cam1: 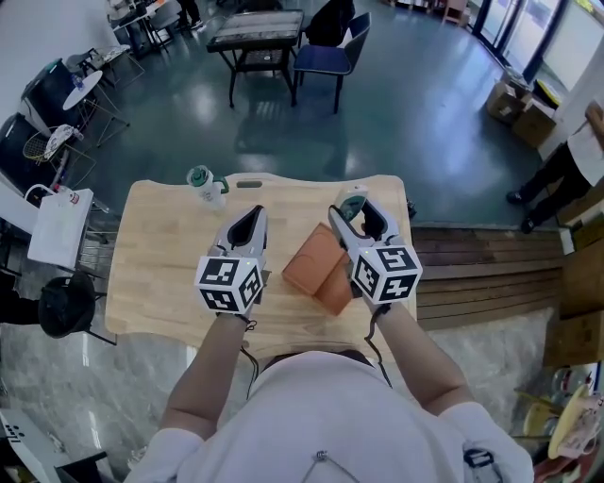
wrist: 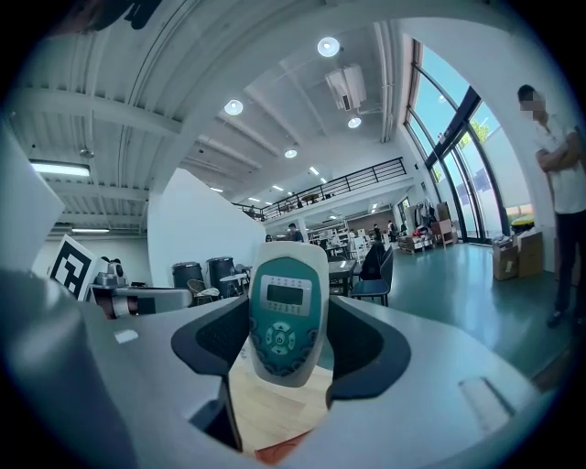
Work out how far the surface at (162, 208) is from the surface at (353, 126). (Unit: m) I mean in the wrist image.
6.30
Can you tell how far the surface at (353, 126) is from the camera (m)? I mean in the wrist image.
4.21
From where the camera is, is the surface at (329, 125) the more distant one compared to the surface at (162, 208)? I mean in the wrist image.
yes
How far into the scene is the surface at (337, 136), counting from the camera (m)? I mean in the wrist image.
5.74
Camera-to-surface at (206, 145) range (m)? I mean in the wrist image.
5.24
